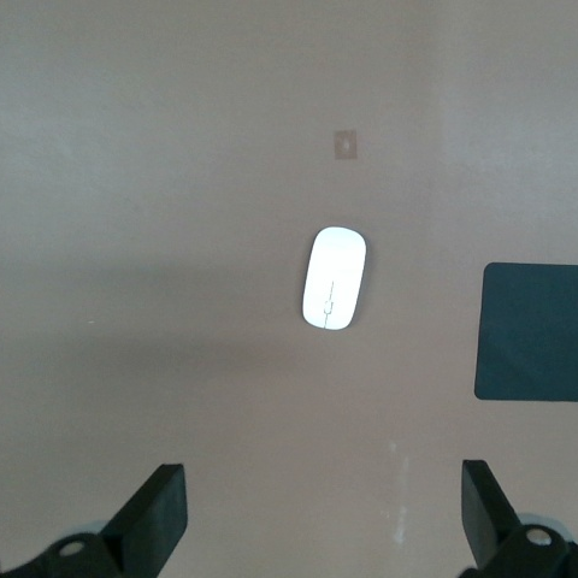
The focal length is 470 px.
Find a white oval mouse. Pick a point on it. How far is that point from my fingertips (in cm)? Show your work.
Where the fingertips would meet: at (326, 470), depth ≈ 16.4 cm
White oval mouse: at (336, 261), depth ≈ 51.3 cm
Ahead = object depth − fingertip depth = 51.3 − 16.4 = 34.9 cm
Right of the fingertips ≈ -1.0 cm
Down from the fingertips ≈ -9.8 cm
Straight-line distance = √(ahead² + right² + down²) = √(34.9² + (-1.0)² + (-9.8)²) = 36.3 cm
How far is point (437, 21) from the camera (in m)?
0.47
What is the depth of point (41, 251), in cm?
51.1
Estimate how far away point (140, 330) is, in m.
0.53
